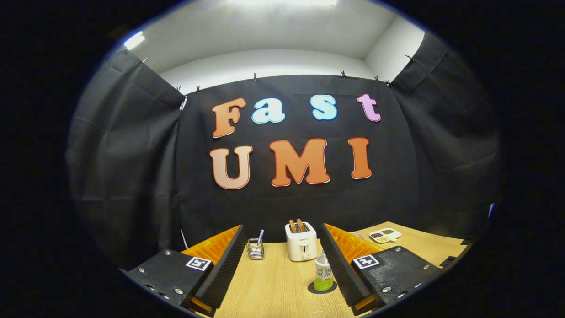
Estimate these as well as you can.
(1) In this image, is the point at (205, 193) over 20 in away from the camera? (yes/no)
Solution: Yes.
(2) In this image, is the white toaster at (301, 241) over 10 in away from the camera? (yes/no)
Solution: Yes.
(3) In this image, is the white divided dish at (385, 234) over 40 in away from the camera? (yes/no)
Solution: No.
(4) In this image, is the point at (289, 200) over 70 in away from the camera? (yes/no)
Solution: No.
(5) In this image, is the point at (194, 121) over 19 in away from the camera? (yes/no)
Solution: Yes.
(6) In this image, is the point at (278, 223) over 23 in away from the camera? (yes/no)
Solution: Yes.
